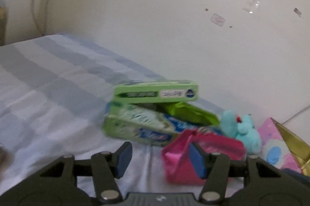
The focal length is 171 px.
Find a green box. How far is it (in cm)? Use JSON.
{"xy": [155, 93], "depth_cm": 23.8}
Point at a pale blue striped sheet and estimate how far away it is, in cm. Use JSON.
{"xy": [38, 87], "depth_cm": 23.3}
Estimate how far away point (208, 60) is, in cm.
43.5
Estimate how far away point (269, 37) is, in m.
0.37
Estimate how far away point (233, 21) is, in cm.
37.1
